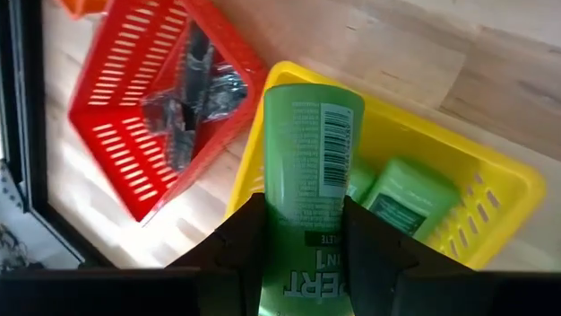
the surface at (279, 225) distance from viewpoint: 0.09m
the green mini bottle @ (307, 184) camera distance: 0.09m
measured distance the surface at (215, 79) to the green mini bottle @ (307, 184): 0.20m
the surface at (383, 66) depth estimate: 0.19m
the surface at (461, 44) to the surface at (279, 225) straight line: 0.16m
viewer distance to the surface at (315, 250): 0.09m
